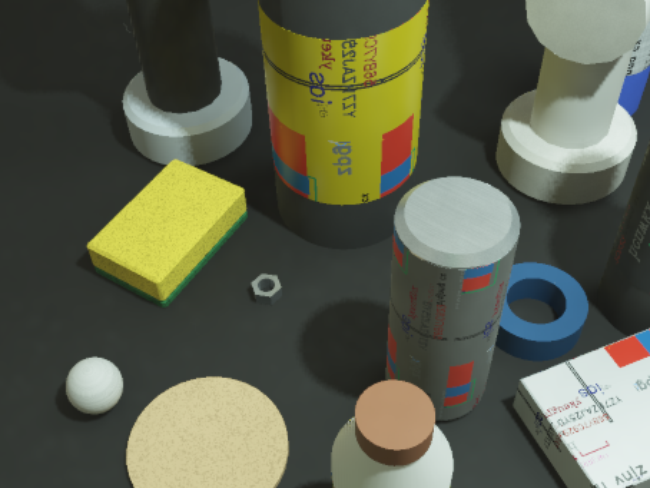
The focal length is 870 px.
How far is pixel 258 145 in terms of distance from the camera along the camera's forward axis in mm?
606

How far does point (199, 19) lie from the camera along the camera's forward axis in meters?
0.53

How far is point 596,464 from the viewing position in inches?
16.28

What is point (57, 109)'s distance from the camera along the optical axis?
0.64 meters

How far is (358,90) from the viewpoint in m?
0.45

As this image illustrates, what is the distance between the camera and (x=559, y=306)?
50.0 cm

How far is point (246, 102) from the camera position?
0.59m

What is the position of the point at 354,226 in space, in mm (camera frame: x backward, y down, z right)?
(-525, -10, 17)

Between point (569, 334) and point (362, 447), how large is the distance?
186mm

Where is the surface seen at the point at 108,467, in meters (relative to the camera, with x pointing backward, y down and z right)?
(-0.446, 0.117, -0.114)

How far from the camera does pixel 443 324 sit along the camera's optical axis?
39.2 centimetres

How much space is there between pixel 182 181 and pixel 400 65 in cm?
16.9

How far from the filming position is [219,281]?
527 mm

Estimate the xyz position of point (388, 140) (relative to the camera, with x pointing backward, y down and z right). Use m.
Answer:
(-0.483, -0.057, 0.035)

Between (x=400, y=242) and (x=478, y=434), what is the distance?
0.450 ft
